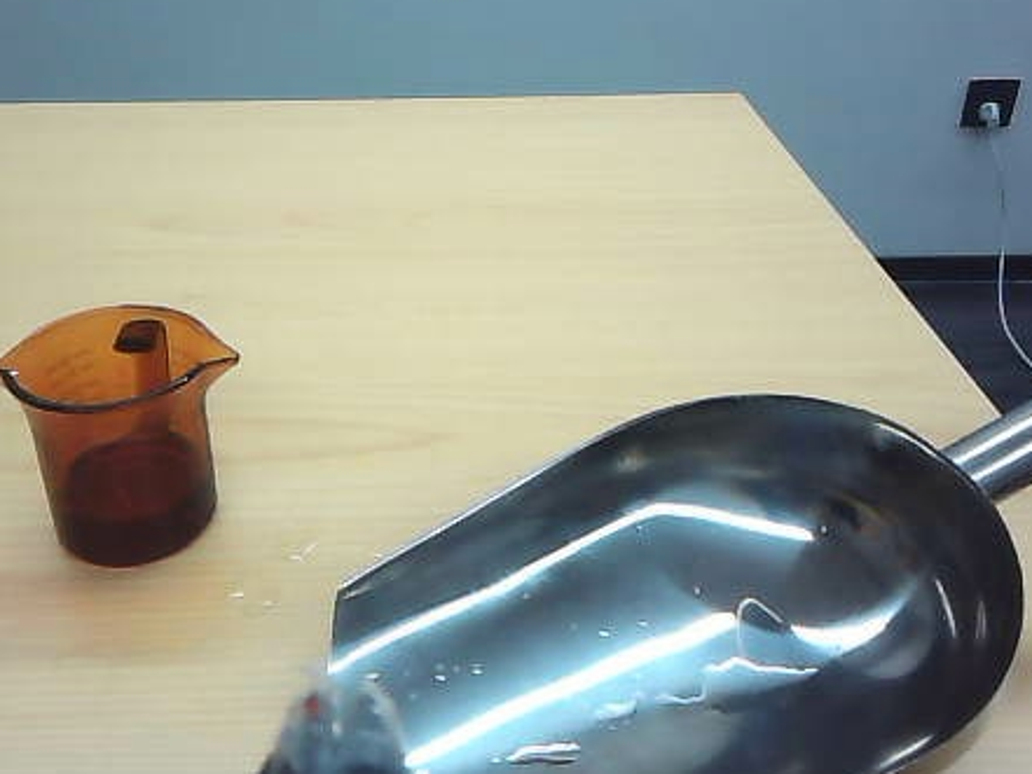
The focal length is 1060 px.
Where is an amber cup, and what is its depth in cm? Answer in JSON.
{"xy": [120, 433], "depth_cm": 29.8}
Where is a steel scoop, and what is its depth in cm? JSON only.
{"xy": [712, 606], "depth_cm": 27.5}
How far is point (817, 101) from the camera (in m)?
1.921
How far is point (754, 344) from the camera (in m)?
0.435
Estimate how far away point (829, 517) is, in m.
0.285
